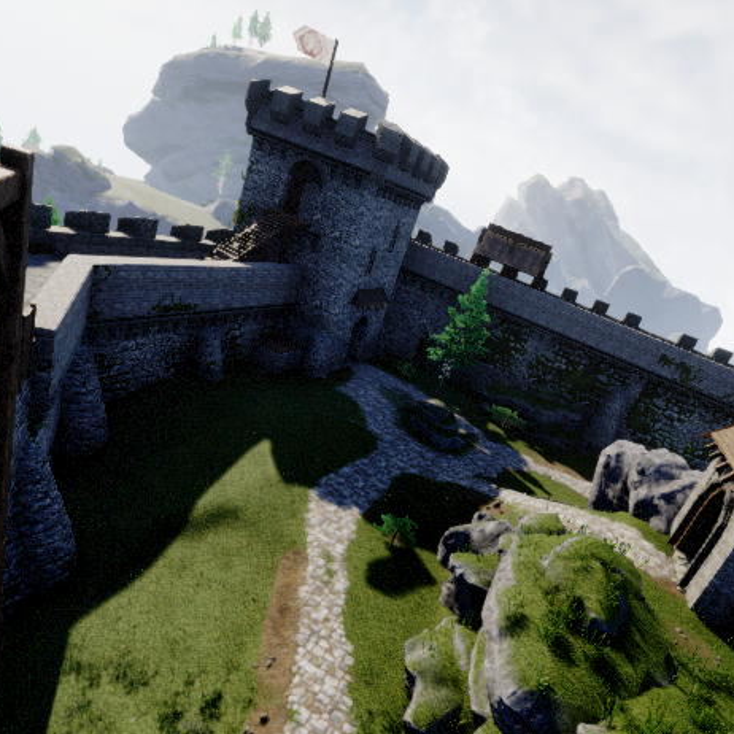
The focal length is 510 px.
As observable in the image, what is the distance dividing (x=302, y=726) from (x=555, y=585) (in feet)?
26.1

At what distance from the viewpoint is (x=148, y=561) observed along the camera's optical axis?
1958cm

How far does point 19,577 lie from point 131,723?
6.25 m

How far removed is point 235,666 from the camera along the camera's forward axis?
1525 centimetres

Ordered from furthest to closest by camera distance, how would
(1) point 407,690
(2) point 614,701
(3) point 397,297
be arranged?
(3) point 397,297 → (1) point 407,690 → (2) point 614,701

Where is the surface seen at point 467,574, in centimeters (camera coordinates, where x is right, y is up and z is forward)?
(360, -733, 1721)

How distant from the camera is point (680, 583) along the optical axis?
17.4 metres

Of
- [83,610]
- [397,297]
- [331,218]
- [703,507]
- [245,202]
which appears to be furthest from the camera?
[397,297]

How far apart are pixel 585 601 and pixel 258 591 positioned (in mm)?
11244

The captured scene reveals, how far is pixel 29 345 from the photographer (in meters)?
14.8

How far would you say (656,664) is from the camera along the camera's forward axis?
40.6ft

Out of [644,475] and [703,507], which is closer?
[703,507]

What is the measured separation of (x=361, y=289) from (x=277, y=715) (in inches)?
1184

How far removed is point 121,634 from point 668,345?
135 feet

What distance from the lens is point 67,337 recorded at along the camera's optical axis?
59.9 feet

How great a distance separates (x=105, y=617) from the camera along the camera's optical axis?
668 inches

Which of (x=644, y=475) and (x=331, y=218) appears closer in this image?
(x=644, y=475)

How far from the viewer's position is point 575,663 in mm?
11728

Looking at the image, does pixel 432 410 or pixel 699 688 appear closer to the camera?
pixel 699 688

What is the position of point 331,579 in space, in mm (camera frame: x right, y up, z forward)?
(-1271, -7889, 18513)

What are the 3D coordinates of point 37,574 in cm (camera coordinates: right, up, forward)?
(-1067, -682, 1714)

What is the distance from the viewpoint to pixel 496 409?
39748mm

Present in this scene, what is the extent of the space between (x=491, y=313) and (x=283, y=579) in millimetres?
33350
